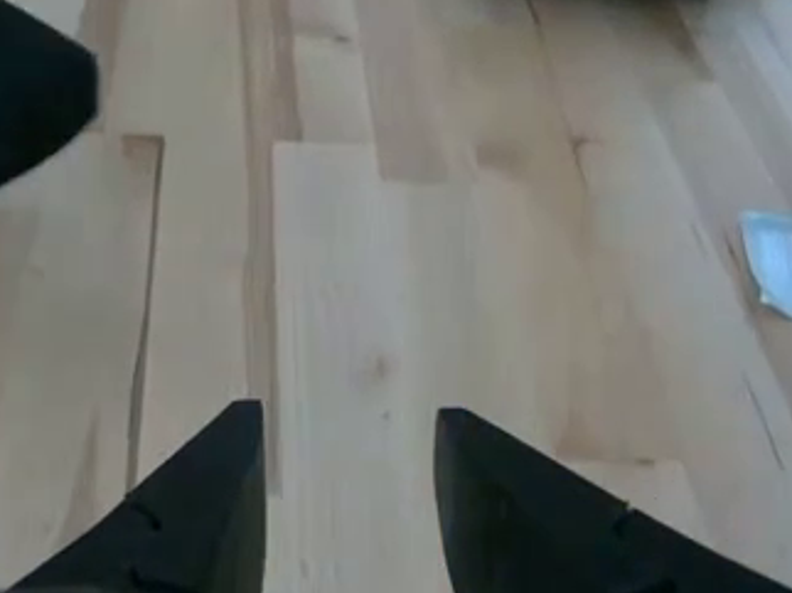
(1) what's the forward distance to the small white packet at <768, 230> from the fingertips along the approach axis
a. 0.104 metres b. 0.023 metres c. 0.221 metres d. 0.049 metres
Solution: c
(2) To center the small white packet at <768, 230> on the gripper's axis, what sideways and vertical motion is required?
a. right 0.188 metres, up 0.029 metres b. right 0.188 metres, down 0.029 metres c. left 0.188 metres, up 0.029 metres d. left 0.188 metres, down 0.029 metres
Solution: b
